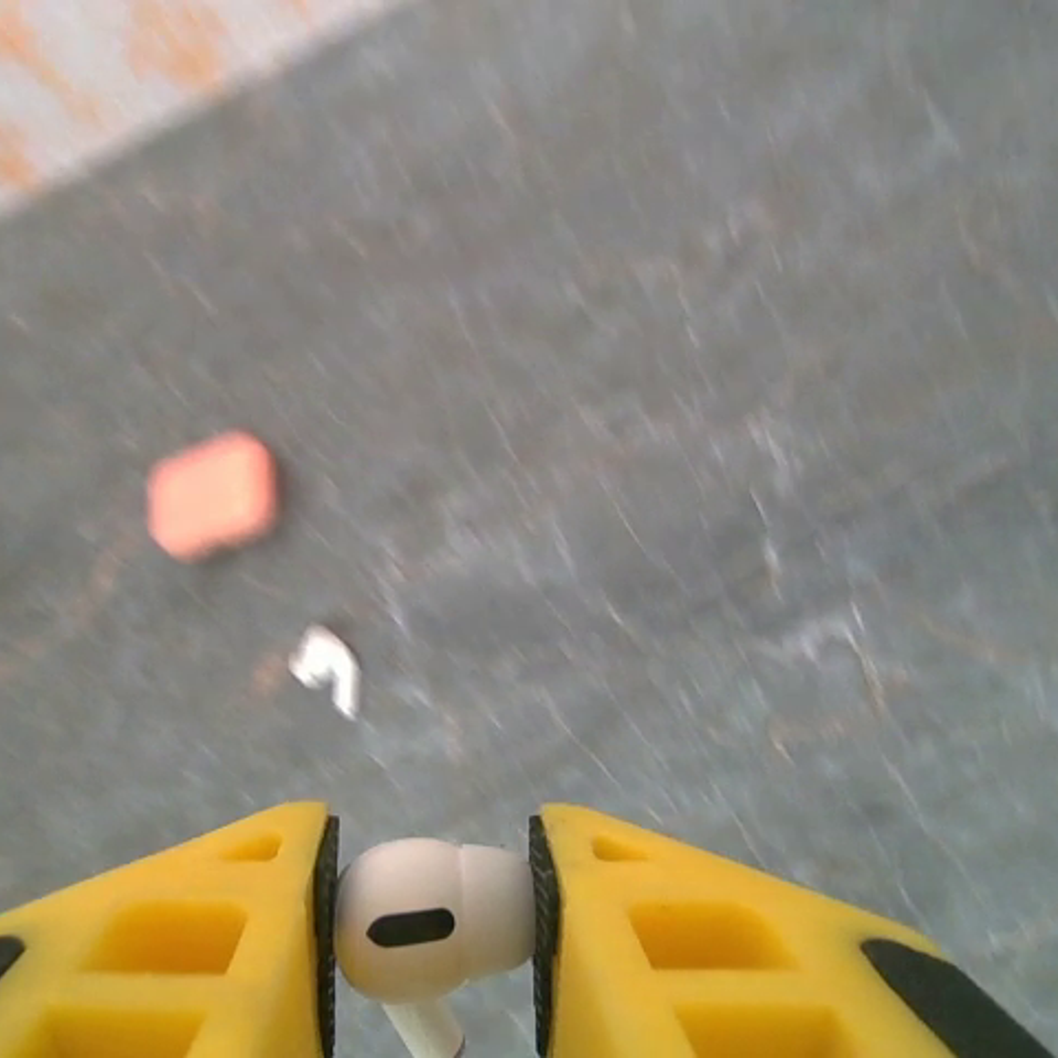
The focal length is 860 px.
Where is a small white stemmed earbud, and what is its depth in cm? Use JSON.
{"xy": [433, 913], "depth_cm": 8.4}
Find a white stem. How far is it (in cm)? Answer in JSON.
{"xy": [426, 1026], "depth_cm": 9.6}
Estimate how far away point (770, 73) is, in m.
0.34
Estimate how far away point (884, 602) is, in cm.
25.8
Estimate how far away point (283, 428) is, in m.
0.39
